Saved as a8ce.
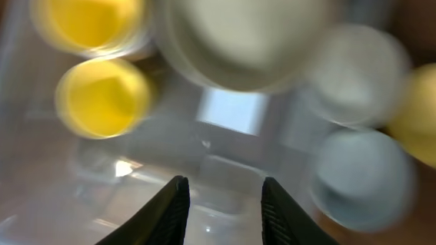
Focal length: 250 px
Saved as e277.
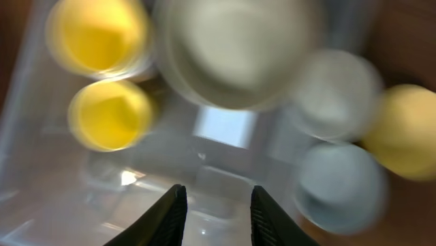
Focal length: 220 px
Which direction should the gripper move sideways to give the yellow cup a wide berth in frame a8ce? left
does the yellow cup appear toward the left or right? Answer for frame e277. right
